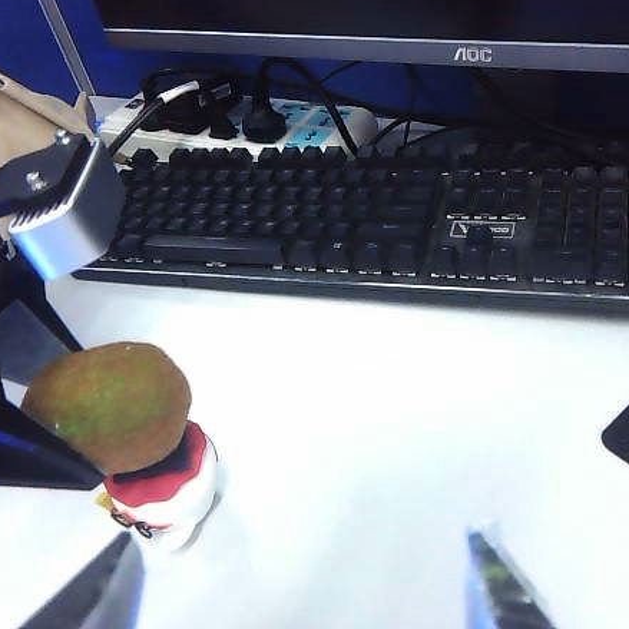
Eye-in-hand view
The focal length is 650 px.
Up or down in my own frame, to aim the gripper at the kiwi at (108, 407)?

Down

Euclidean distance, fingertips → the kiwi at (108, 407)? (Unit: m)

0.202 metres

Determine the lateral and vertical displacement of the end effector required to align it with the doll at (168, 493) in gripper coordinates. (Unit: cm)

Left: 8.6 centimetres, down: 16.6 centimetres

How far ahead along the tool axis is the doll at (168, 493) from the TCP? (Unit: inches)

5.8 inches

